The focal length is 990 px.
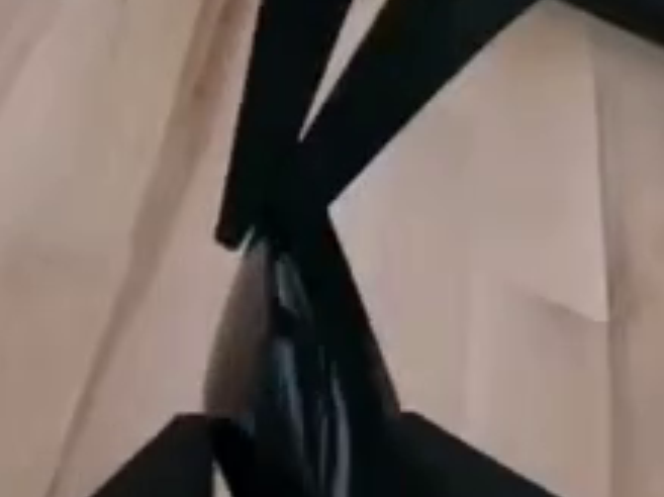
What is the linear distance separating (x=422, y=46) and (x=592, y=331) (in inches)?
7.50

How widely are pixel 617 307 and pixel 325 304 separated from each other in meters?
0.208

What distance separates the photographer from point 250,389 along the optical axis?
0.106 metres

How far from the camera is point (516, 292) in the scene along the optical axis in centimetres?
29.3

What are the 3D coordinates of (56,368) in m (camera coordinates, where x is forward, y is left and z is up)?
(0.213, 0.062, -0.027)

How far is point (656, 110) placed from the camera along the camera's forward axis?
1.281ft

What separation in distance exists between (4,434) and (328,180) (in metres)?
0.106

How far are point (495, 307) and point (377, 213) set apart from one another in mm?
43

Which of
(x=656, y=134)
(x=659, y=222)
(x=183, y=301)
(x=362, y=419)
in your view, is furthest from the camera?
(x=656, y=134)

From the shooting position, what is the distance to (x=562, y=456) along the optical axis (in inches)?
10.27

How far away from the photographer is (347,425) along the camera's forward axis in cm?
10.6

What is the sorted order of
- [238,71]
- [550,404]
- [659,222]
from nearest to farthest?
[550,404] < [238,71] < [659,222]

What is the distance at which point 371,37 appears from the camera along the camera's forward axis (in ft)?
0.411

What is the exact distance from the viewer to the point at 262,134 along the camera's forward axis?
0.130 metres

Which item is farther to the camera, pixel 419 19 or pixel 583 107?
pixel 583 107

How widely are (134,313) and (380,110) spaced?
12.1cm

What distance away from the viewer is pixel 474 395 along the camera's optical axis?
26.0cm

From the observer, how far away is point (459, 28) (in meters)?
0.122

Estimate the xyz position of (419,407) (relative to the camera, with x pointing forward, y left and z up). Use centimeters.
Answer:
(25.1, -2.1, -4.0)

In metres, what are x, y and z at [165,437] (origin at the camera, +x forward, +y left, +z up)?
(0.096, 0.017, -0.019)

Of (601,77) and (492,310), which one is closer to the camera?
(492,310)

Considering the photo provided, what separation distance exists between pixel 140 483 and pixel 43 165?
0.178 meters

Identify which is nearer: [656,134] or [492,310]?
[492,310]
